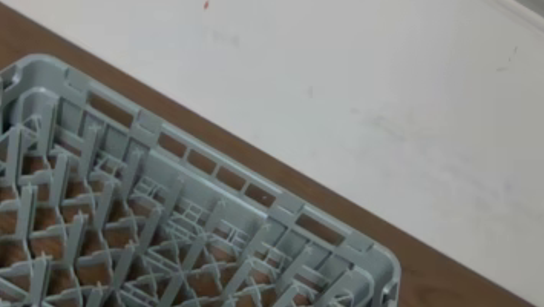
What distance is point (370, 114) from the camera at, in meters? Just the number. 0.681
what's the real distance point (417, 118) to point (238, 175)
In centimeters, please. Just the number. 25.3
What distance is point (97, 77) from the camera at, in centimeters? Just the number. 73.3
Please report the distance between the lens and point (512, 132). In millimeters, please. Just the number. 638
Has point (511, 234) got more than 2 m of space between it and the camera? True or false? false
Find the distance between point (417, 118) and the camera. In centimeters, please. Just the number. 66.5
